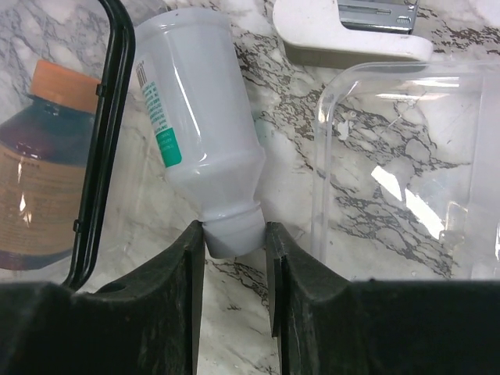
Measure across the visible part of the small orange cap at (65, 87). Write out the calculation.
True size ~ 1.6 cm
Opposite edges: (60, 104), (71, 70)
Apparent size = sqrt((71 - 60)**2 + (104 - 70)**2) = 36 px
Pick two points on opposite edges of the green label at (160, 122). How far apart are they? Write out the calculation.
True size ~ 4.3 cm
Opposite edges: (141, 60), (174, 165)
Apparent size = sqrt((174 - 141)**2 + (165 - 60)**2) = 110 px
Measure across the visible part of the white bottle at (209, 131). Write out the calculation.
True size ~ 4.0 cm
Opposite edges: (159, 145), (252, 120)
Apparent size = sqrt((252 - 159)**2 + (145 - 120)**2) = 96 px
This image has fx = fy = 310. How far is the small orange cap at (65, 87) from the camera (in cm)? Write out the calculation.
Depth = focal length * true size / apparent size = 310 * 1.6 / 36 = 13.8 cm
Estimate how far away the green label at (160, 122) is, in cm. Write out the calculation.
Depth = focal length * true size / apparent size = 310 * 4.3 / 110 = 12.1 cm
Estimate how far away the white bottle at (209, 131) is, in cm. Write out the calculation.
Depth = focal length * true size / apparent size = 310 * 4.0 / 96 = 12.9 cm
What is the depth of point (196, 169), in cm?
12.3
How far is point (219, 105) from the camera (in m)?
0.122
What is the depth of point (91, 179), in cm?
10.5
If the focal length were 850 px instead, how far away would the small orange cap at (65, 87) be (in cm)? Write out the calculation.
Depth = focal length * true size / apparent size = 850 * 1.6 / 36 = 37.8 cm
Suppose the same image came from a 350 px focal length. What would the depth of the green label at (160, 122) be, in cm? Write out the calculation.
Depth = focal length * true size / apparent size = 350 * 4.3 / 110 = 13.7 cm
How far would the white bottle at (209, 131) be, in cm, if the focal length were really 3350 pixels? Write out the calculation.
Depth = focal length * true size / apparent size = 3350 * 4.0 / 96 = 139.6 cm
